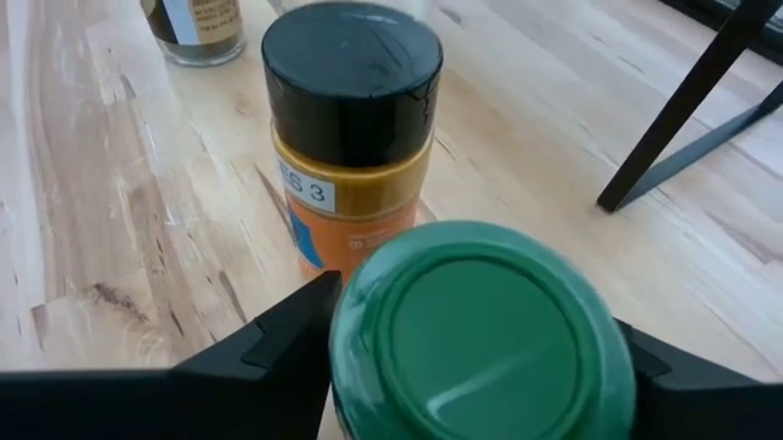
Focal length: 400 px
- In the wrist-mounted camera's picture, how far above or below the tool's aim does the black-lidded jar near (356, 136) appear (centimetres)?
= 4.3 up
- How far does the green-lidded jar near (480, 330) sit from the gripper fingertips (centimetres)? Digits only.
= 4.8
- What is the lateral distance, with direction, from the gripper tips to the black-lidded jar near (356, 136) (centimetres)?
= 1.9 to the left
